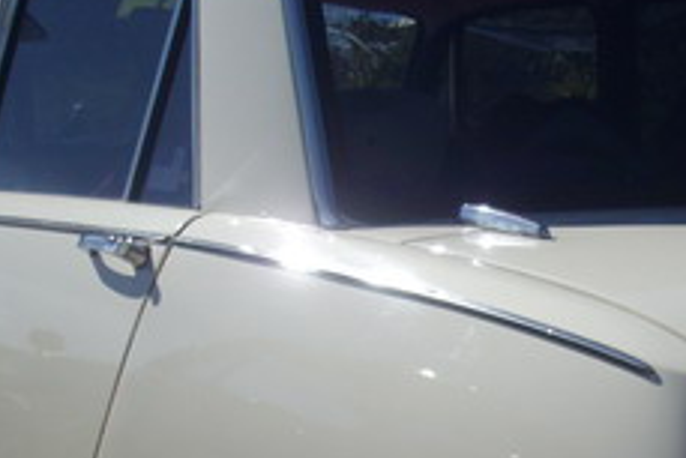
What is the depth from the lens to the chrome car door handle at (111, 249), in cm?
239.1
